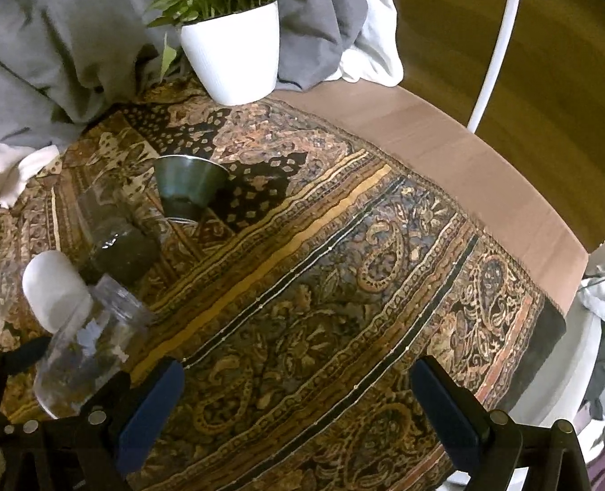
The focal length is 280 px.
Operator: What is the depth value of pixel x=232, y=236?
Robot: 24.5 cm
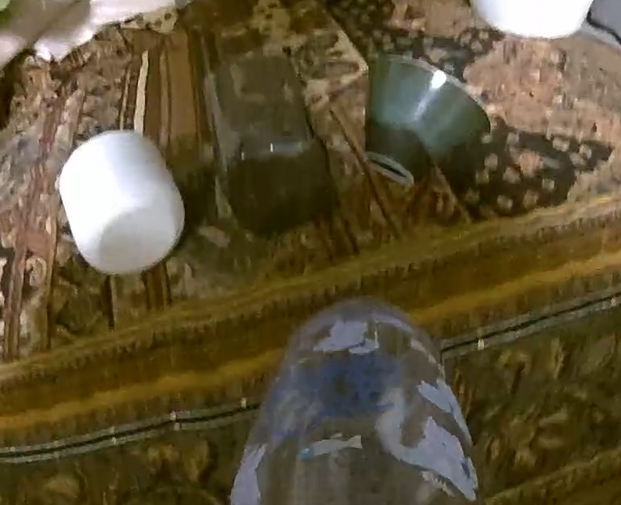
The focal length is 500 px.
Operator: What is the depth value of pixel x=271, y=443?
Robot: 11.2 cm
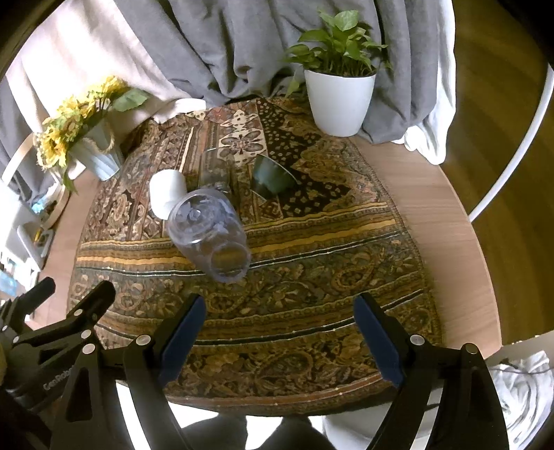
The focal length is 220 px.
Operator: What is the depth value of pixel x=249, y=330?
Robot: 23.7 cm
